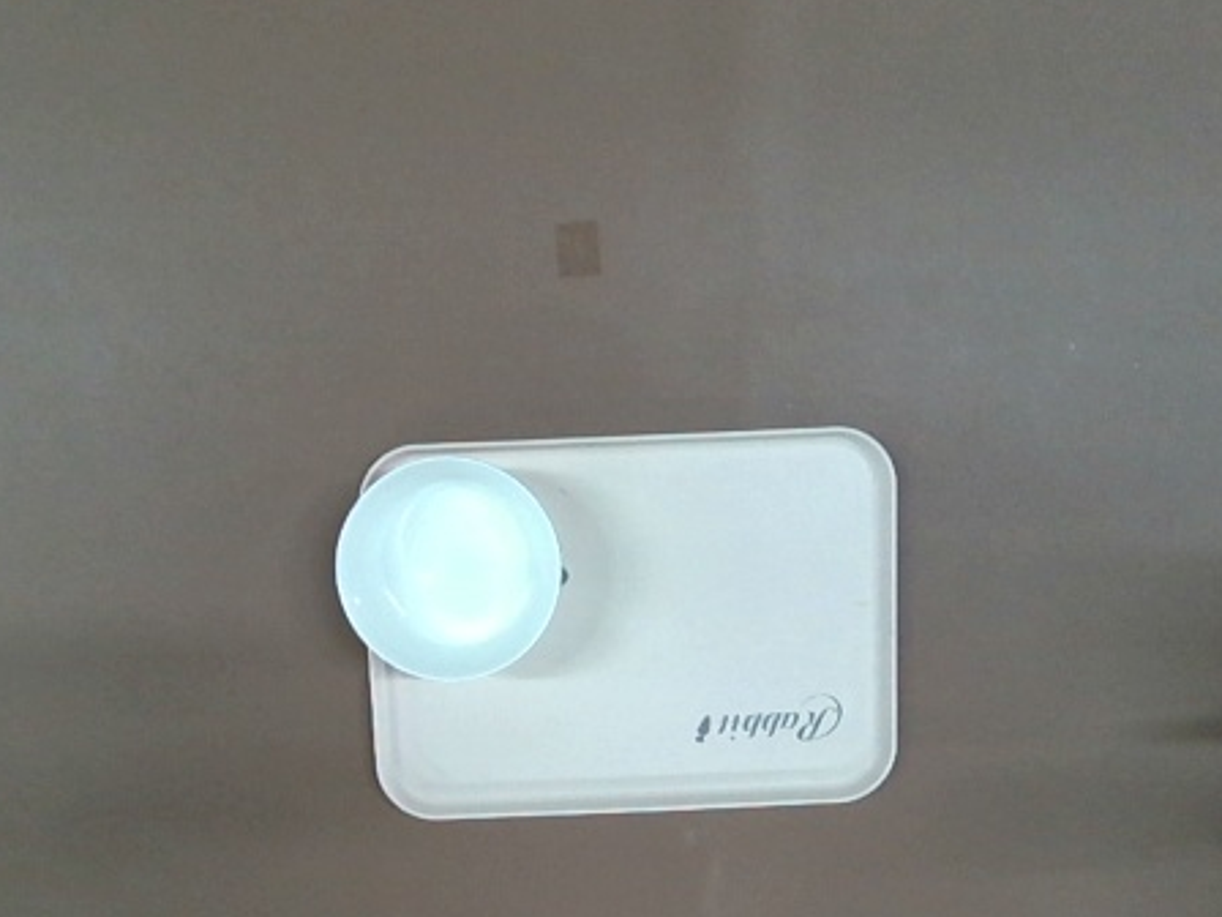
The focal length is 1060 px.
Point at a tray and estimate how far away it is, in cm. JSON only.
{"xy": [724, 604], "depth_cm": 61.5}
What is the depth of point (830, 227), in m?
0.589
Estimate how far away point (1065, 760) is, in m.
0.628
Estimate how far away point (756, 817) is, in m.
0.631
